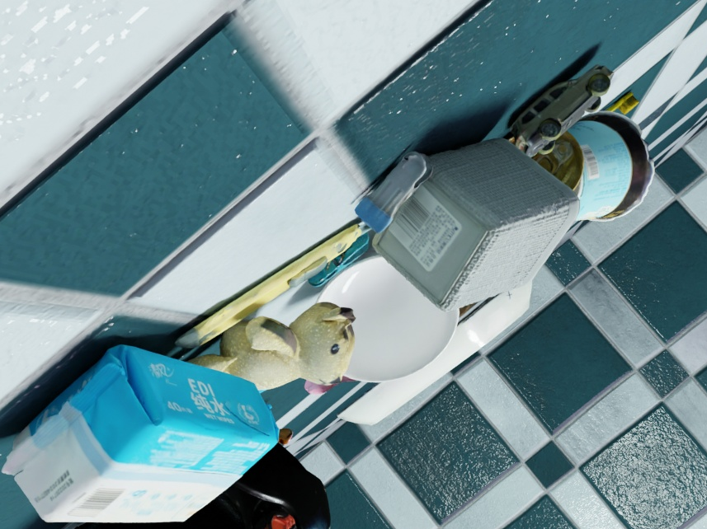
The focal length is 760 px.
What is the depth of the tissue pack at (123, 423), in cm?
43.5
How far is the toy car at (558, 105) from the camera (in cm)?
58.7
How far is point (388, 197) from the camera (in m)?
0.47
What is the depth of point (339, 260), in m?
0.54
